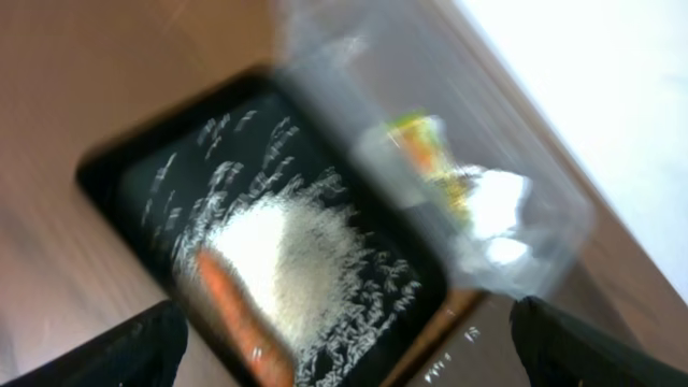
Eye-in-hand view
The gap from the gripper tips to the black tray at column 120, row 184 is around 10.3 inches.
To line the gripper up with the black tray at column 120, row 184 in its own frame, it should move 7.2 inches to the left and 1.7 inches down.
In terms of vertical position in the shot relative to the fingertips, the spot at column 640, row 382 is further down.
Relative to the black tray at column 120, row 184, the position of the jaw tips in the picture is lower.
